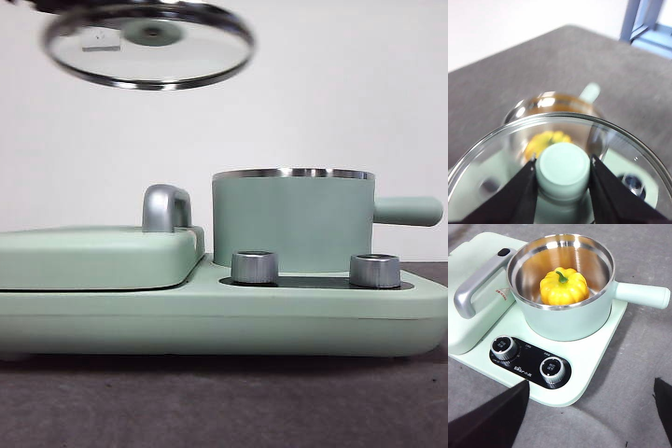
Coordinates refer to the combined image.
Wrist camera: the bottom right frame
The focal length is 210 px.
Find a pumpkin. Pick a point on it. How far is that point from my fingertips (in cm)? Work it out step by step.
Where the fingertips would meet: pixel (592, 385), depth ≈ 12.3 cm
Pumpkin: pixel (563, 286), depth ≈ 33.1 cm
Ahead = object depth - fingertip depth = 33.1 - 12.3 = 20.8 cm
Right of the fingertips ≈ -4.5 cm
Down from the fingertips ≈ -10.7 cm
Straight-line distance = √(ahead² + right² + down²) = √(20.8² + (-4.5)² + (-10.7)²) = 23.8 cm
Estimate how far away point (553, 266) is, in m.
0.365
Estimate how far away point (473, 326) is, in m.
0.319
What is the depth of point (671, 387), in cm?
10.9
